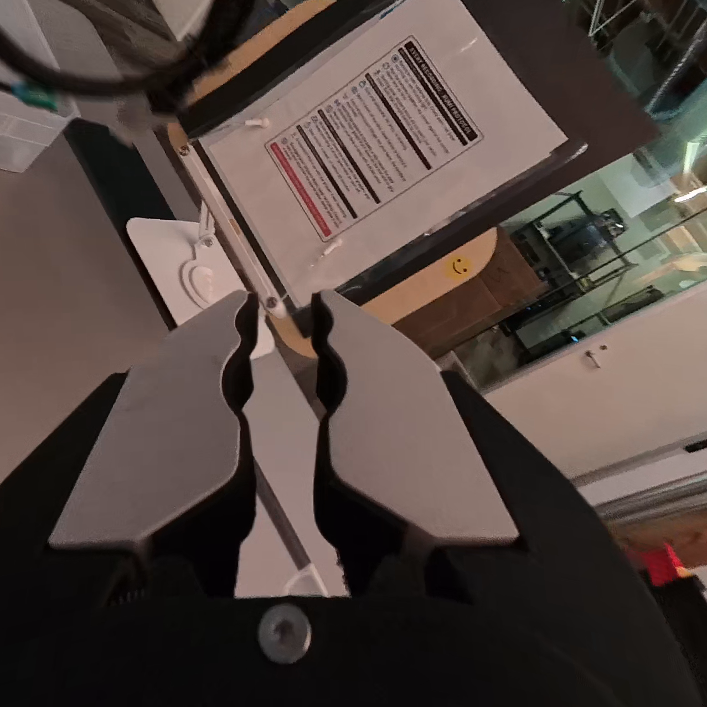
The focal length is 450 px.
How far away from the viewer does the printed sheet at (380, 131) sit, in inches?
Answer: Maybe 17.2 inches.
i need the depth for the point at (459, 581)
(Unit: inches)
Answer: 2.5 inches from the camera.
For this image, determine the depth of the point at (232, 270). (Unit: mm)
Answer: Roughly 648 millimetres from the viewpoint.
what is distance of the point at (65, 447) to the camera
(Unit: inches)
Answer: 2.9 inches.
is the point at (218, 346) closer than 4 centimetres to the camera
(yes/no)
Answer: no
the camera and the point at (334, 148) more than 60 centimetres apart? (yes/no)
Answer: no
